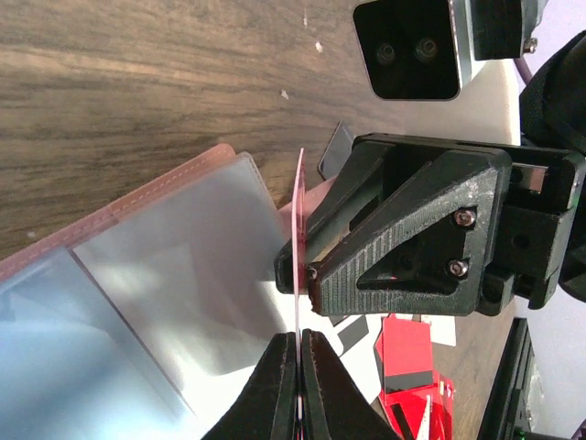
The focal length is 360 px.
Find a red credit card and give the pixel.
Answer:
(301,230)

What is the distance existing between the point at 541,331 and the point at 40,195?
80.0 cm

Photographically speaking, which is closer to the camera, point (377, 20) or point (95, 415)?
point (95, 415)

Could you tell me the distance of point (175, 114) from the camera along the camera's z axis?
14.1cm

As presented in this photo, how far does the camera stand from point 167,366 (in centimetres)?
10.9

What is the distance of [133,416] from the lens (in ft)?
0.332

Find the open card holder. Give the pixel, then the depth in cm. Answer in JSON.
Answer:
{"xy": [136, 196], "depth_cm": 12.3}

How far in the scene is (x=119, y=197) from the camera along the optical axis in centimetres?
11.9

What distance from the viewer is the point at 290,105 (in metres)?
0.202

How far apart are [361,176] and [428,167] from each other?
0.083 feet

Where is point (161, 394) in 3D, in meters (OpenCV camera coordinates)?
(-0.041, 0.052, 0.107)

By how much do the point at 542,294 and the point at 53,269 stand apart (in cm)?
16.9

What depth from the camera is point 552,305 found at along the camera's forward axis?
645mm

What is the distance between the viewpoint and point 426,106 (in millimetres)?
162

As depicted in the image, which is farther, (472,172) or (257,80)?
(257,80)

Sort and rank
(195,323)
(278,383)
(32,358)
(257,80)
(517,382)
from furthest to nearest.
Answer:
(517,382)
(257,80)
(195,323)
(32,358)
(278,383)

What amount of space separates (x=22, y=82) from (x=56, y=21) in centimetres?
2.5

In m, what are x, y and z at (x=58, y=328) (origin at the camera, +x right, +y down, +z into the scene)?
(-0.062, 0.027, 0.092)

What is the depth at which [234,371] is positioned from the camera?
0.400ft
